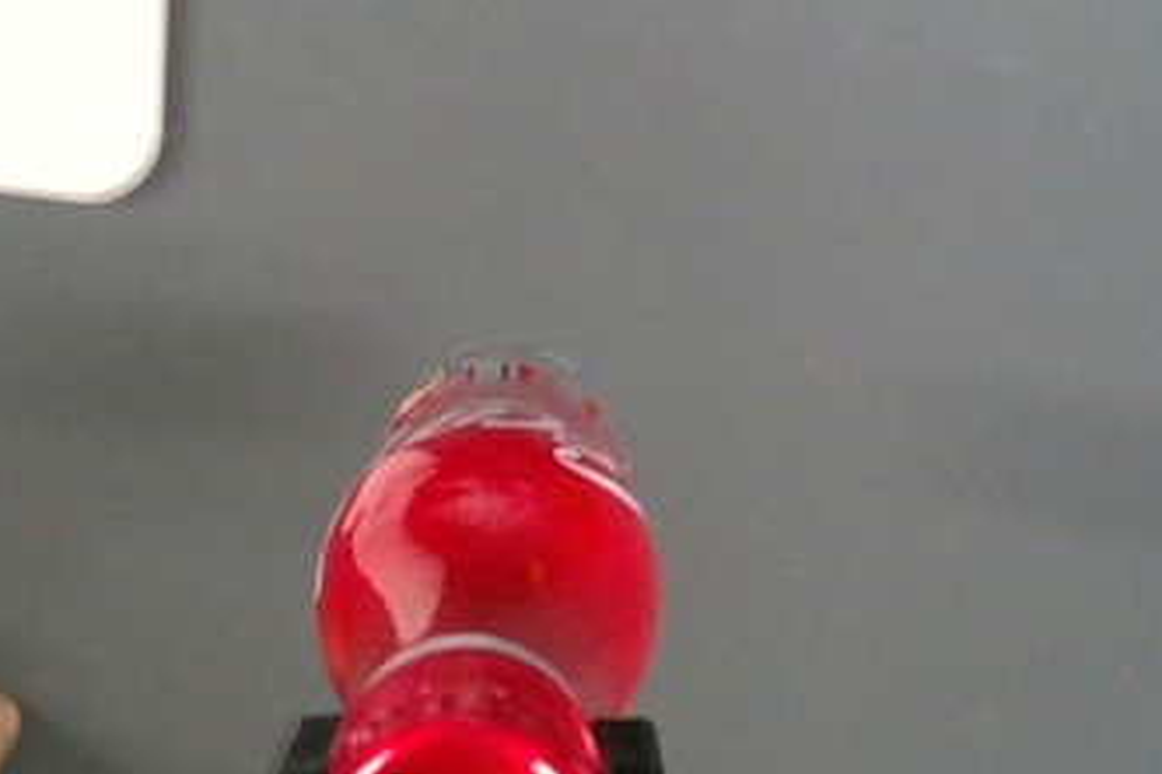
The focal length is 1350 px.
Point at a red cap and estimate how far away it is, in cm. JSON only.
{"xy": [467, 765], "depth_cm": 12.0}
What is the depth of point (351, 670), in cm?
17.4
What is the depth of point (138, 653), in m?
0.642
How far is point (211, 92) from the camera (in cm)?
56.8
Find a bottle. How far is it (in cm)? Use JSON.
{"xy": [491, 558], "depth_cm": 16.7}
